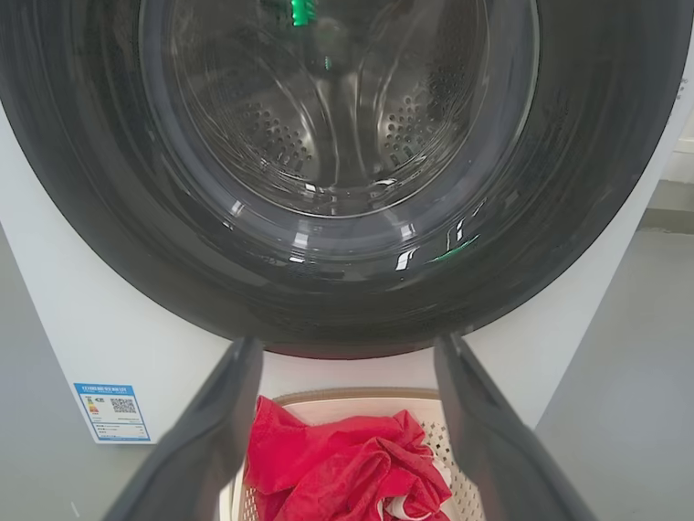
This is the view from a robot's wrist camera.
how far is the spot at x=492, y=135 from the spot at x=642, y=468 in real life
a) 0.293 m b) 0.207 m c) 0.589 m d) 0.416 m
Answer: c
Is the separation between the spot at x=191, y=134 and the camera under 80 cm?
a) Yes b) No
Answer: a
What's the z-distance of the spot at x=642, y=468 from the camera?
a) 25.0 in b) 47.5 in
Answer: a
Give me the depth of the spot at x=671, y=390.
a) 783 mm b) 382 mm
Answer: a
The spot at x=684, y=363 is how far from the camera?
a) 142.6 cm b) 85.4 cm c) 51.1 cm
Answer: b
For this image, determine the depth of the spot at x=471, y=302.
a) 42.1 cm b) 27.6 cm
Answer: a
